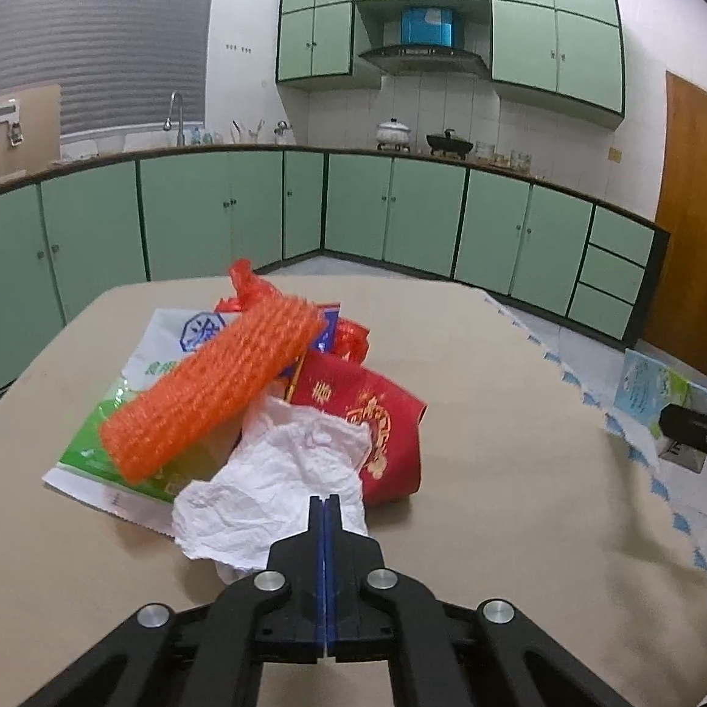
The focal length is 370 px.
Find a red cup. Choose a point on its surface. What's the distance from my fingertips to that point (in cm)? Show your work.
Where the fingertips would meet: pixel (322, 506), depth ≈ 13.1 cm
Red cup: pixel (371, 421), depth ≈ 19.1 cm
Forward = object depth − fingertip depth = 19.1 − 13.1 = 6.0 cm
Right of the fingertips ≈ 2.5 cm
Down from the fingertips ≈ -2.9 cm
Total distance = √(forward² + right² + down²) = √(6.0² + 2.5² + (-2.9)²) = 7.1 cm
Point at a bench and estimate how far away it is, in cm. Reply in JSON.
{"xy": [505, 434], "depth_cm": 24.7}
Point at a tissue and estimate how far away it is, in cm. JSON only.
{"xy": [274, 482], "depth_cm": 15.7}
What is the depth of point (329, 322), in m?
0.255
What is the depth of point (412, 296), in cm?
44.9
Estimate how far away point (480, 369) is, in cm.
31.6
